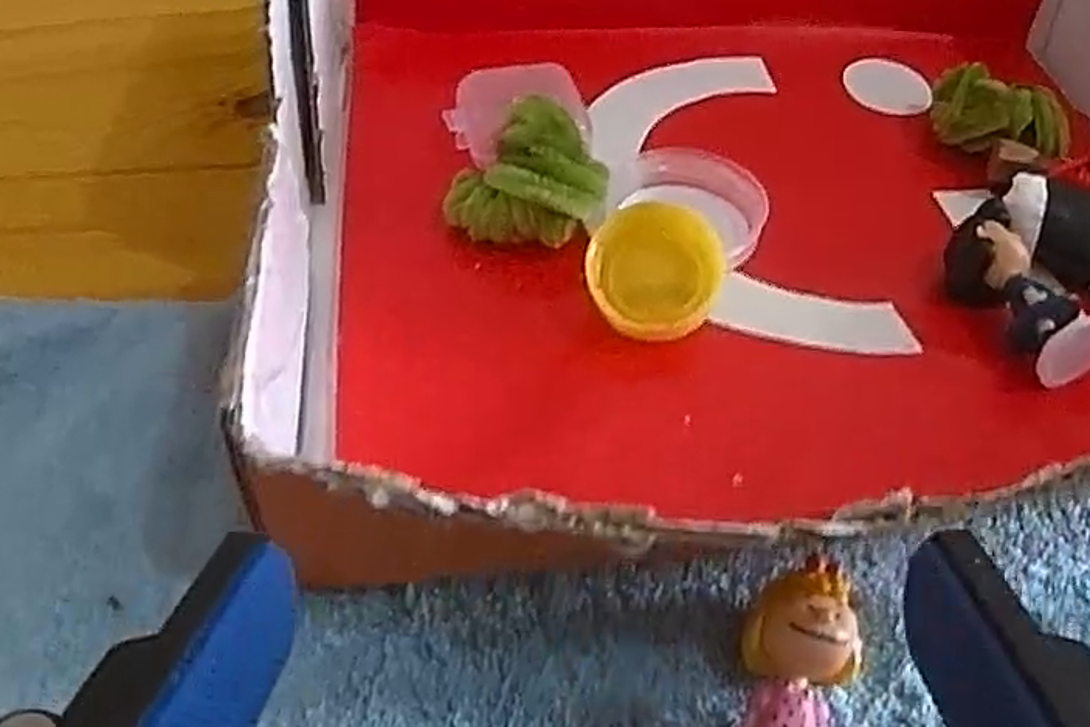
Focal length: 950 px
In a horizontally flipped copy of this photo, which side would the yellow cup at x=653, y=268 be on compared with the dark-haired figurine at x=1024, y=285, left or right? right
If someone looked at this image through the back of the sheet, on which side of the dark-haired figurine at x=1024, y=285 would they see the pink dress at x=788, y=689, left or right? right
